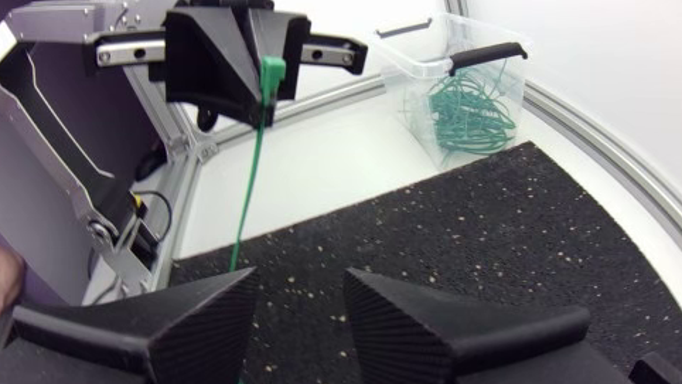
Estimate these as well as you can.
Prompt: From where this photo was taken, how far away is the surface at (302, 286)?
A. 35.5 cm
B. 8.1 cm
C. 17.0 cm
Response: A

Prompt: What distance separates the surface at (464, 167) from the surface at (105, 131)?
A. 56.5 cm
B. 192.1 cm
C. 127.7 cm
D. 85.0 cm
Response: B

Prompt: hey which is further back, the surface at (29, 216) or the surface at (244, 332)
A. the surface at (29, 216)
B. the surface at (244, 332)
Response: A

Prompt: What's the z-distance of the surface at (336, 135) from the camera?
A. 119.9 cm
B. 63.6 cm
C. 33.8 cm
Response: B

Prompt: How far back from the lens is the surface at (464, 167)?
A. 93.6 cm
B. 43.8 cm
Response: B

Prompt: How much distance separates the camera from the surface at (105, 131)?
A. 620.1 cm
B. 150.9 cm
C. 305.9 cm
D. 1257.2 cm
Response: B

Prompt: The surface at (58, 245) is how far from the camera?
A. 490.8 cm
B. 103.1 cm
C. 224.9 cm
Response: B

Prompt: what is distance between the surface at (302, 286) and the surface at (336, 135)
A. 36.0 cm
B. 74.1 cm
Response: A

